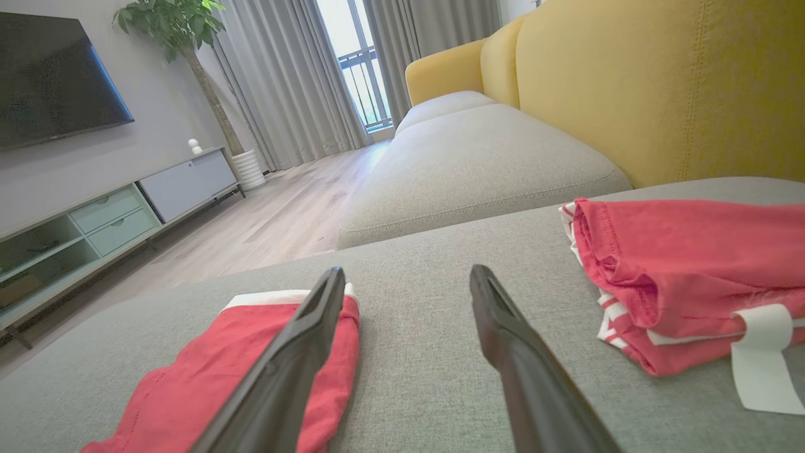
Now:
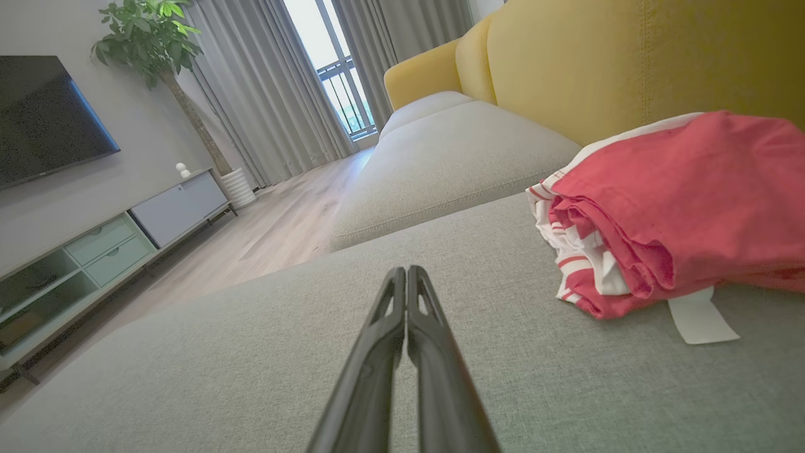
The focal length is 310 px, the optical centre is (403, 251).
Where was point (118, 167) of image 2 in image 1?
[131, 137]
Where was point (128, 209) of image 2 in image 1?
[136, 180]
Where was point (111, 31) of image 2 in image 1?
[135, 0]
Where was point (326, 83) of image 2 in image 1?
[346, 71]
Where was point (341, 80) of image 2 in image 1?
[361, 70]
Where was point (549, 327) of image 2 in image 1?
[589, 373]
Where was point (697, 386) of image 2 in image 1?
out of view
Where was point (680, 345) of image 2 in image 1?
[745, 414]
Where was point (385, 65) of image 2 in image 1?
[407, 59]
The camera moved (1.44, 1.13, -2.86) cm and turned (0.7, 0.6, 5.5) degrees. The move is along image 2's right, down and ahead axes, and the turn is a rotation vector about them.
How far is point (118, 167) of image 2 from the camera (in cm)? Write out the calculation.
Same point in image 1: (131, 137)
Lens distortion: too large to triangulate
Depth by eye ≈ 227.6 cm
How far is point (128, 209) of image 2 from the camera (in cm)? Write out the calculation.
Same point in image 1: (136, 180)
Lens distortion: small
Without the rotation = (136, 180) rotated by (-0.7, -0.6, -5.5) degrees = (125, 210)
Disparity in x = 125 - 128 = -3 px, too small to triangulate
Depth by eye ≈ 195.5 cm
